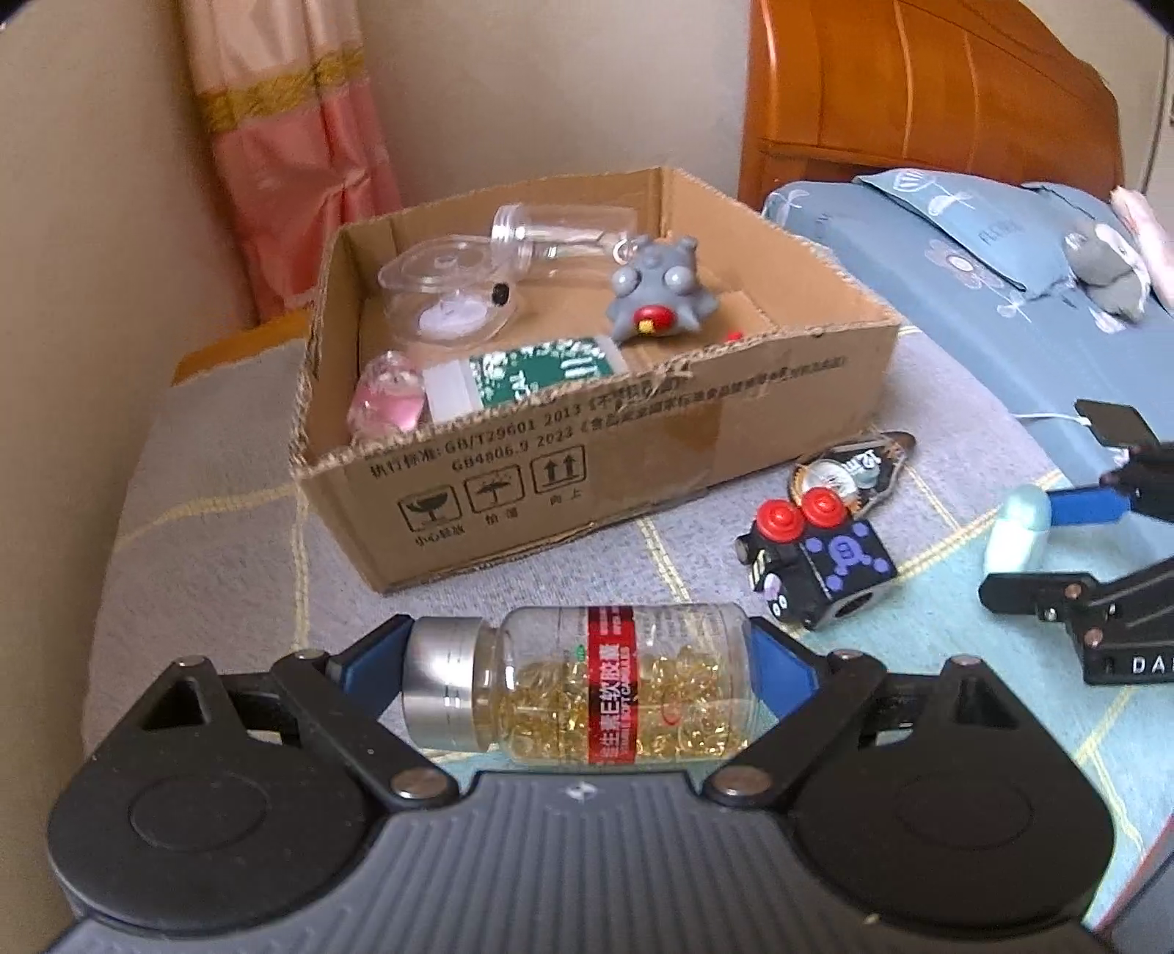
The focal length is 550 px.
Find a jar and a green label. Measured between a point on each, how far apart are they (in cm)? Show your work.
Jar: at (564, 684), depth: about 11.8 cm
Green label: at (503, 376), depth: about 21.4 cm
Difference across the image: about 9.4 cm
Depth difference = 21.4 - 11.8 = 9.6 cm
Straight-line distance = sqrt(difference across the image^2 + depth difference^2) = sqrt(9.4^2 + 9.6^2) = 13.4 cm
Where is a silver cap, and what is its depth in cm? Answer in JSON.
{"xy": [442, 643], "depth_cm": 12.3}
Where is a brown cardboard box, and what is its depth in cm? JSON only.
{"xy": [698, 412], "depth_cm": 20.0}
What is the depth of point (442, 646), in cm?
12.2
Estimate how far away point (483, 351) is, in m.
0.301
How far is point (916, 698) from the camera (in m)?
0.079
